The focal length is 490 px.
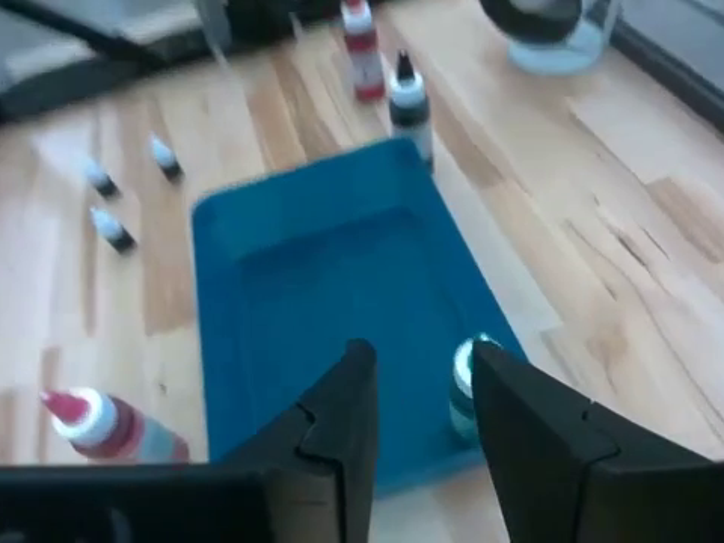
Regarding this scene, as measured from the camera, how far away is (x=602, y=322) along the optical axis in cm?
34.8

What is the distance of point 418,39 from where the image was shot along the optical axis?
0.609 m

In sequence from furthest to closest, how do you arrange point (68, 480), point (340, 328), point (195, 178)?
1. point (195, 178)
2. point (340, 328)
3. point (68, 480)

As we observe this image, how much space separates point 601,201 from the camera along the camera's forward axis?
16.19 inches

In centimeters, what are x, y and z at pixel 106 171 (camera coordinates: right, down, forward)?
(-28.6, -11.3, 55.7)

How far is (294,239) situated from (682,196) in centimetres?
33.4

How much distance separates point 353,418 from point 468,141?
0.453m

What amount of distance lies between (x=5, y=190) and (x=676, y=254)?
0.684 m

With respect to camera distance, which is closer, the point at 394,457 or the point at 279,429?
the point at 279,429

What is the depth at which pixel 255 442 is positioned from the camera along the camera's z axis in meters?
0.064

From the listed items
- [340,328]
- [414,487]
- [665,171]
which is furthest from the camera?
[665,171]

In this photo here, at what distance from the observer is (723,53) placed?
51.6cm

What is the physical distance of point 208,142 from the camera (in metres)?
0.558

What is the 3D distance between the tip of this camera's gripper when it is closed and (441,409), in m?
0.242

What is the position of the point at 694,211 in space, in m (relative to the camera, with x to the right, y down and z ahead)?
(0.271, -0.049, 0.387)

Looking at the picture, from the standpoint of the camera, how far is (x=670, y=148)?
1.413ft

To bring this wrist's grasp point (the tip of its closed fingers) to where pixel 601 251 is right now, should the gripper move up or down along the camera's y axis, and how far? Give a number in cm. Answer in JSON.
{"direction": "up", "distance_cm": 3.5}

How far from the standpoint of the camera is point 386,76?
1.878ft

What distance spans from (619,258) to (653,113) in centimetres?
18.3

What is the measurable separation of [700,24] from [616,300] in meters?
0.432

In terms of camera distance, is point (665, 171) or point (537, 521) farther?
point (665, 171)

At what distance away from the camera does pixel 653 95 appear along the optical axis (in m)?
0.473

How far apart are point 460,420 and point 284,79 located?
483mm

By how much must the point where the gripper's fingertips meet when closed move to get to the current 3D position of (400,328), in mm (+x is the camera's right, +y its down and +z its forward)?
(16, 24, 269)

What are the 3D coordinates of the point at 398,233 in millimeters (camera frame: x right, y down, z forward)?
(33, -34, 430)

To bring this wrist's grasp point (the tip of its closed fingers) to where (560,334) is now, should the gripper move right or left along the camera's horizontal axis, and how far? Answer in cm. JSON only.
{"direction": "right", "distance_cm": 12.9}

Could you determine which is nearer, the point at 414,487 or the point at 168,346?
the point at 414,487
